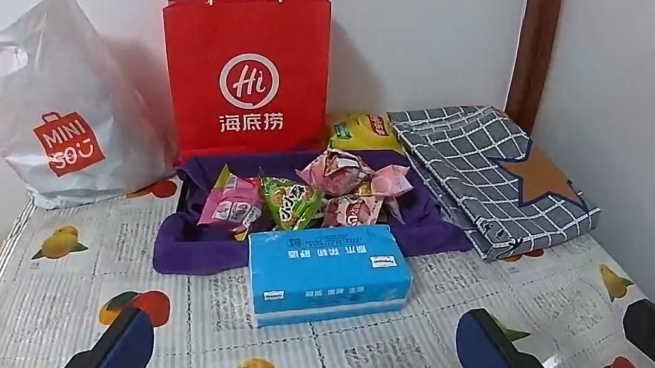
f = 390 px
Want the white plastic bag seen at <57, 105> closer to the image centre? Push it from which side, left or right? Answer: left
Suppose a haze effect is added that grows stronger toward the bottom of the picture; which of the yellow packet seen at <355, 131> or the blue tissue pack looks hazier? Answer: the blue tissue pack
